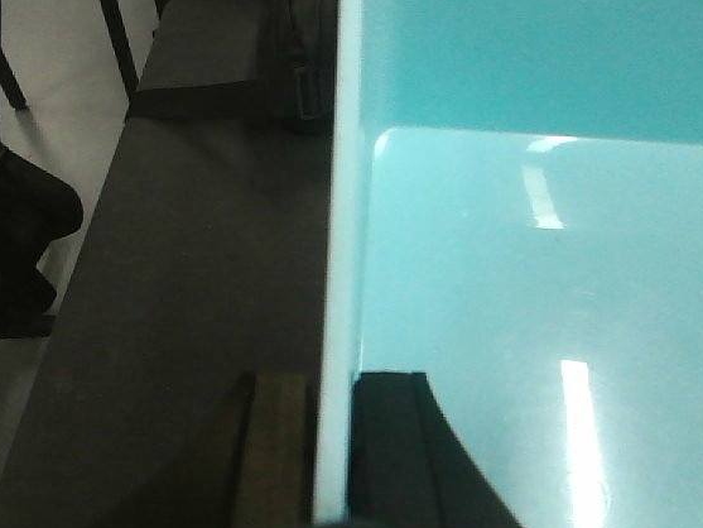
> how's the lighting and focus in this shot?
it's a bit blurry, with bright light reflections on the blue plastic and a dim left side.
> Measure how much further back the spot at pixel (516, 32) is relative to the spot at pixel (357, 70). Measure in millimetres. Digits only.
71
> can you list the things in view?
light blue bin, gripper fingers, dark surface, pale floor, dark legs
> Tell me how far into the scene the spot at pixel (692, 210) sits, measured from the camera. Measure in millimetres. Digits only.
212
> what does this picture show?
a gripper is positioned over the edge of a shiny light blue bin, with a dark surface and a pale floor off to the left.
